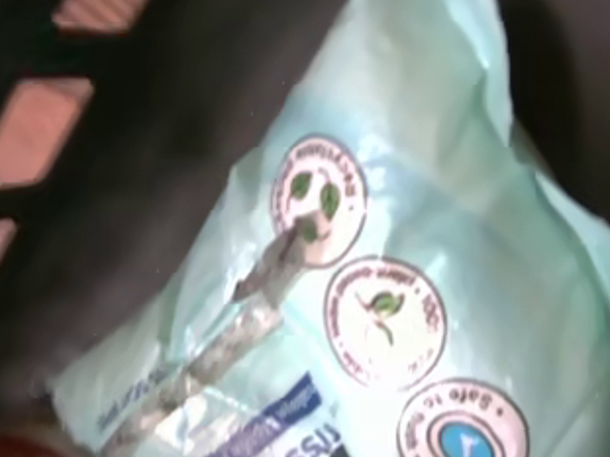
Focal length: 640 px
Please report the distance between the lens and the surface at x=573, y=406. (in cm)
Its depth is about 6.4 cm.
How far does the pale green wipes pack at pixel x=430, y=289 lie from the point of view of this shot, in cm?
6.9 cm or so.
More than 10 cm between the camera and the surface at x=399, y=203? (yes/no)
no
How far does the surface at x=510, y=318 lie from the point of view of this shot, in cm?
6.6 cm or so.
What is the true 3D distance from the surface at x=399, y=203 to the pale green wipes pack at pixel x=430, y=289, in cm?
Best guess: 1.0 cm.
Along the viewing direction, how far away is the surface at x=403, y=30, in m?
0.070 m or so.
